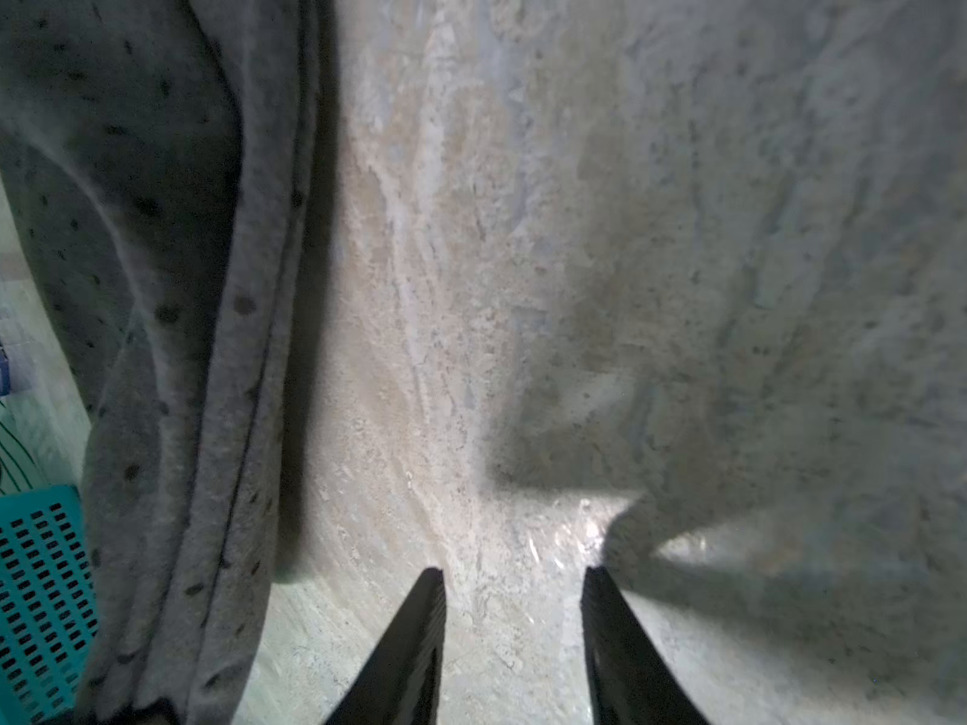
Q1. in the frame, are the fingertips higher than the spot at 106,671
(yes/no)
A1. Yes

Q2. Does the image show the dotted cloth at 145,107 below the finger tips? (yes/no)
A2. No

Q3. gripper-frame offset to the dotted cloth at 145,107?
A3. Left by 3.7 inches, up by 3.8 inches, forward by 2.4 inches

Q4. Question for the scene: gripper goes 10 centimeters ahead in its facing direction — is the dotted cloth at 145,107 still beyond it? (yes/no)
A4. No

